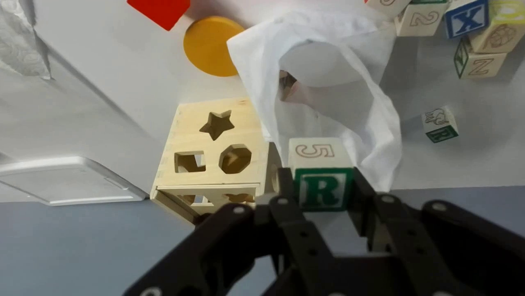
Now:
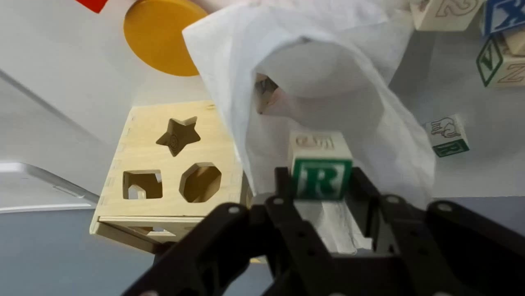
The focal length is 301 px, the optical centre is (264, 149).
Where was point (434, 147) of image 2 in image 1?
[427, 133]
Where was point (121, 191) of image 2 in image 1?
[173, 167]
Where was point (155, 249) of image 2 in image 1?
[195, 220]
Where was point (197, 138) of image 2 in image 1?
[232, 126]
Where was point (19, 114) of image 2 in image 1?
[90, 112]
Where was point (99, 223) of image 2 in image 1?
[157, 190]
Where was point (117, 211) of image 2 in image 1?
[171, 182]
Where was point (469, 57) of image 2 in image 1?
[447, 56]
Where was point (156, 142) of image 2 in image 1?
[199, 130]
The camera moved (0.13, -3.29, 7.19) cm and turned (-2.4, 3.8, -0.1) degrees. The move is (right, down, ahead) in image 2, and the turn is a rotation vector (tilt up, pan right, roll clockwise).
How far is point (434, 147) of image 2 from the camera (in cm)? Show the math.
In image 1: (427, 133)
Lens distortion: small
Without the rotation = (427, 133) rotated by (2.4, -3.8, 0.1) degrees = (403, 121)
Disparity in x = 403 - 434 = -31 px
Pixels from centre = 403 - 264 = 139 px
Depth = (focal length * move right - pixels from centre * move ahead) / disparity = (301 * 0.13 - 139 * 7.19) / (-31) = (39.13 - 999.41) / (-31) = -960.28 / (-31) = 31.0 cm
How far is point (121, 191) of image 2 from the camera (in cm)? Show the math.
In image 1: (173, 167)
Lens distortion: small
Without the rotation = (173, 167) rotated by (2.4, -3.8, 0.1) degrees = (151, 154)
Disparity in y = 154 - 191 = -37 px
Pixels from centre = 154 - 149 = 5 px
Depth = (focal length * move down - pixels from centre * move ahead) / disparity = (301 * (-3.29) - 5 * 7.19) / (-37) = (-990.29 - 35.95) / (-37) = -1026.24 / (-37) = 27.7 cm
